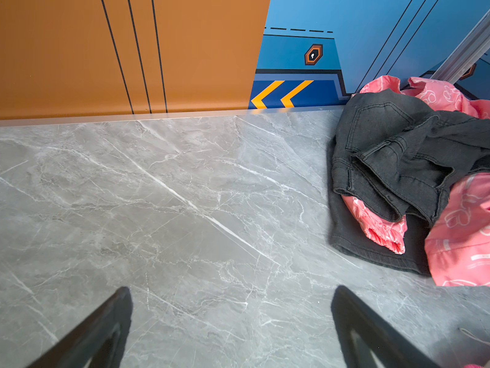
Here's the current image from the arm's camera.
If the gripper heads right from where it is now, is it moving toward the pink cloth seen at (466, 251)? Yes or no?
yes

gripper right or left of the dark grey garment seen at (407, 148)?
left

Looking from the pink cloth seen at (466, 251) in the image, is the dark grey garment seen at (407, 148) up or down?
up

